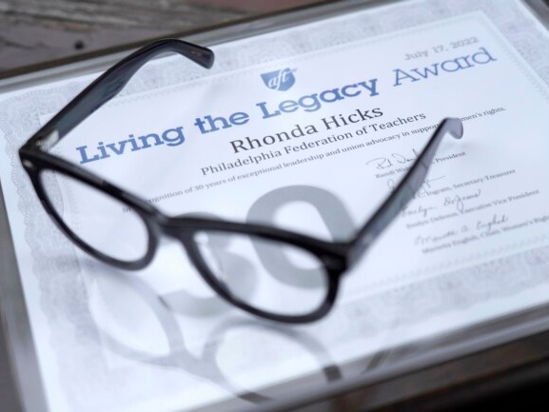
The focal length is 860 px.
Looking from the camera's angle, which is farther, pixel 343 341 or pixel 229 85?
pixel 229 85

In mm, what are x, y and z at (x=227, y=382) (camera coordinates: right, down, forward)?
(-17, 66, 323)

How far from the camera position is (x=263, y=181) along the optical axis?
383 mm

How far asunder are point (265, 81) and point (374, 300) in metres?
0.14

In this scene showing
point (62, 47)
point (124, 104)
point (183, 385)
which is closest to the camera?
point (183, 385)

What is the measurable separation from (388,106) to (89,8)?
0.25m

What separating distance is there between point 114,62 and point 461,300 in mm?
217

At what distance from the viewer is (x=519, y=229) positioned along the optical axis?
0.36 m

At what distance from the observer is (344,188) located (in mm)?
380

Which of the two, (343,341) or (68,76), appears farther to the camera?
(68,76)

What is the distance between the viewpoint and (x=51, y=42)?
56 cm

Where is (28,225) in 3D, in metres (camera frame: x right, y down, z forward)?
(-0.11, 0.01, 0.38)

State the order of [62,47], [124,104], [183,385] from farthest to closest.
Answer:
[62,47] → [124,104] → [183,385]

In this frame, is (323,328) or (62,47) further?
(62,47)

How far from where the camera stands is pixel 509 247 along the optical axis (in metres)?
0.36

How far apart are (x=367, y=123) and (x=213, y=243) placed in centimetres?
10

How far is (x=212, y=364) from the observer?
327 millimetres

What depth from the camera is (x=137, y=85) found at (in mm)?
432

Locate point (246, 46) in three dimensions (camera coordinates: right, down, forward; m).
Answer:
(-0.01, -0.08, 0.45)

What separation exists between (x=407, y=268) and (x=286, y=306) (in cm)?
5

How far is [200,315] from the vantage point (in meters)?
0.34

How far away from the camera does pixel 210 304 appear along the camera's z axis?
35 centimetres

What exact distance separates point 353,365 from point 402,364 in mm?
19
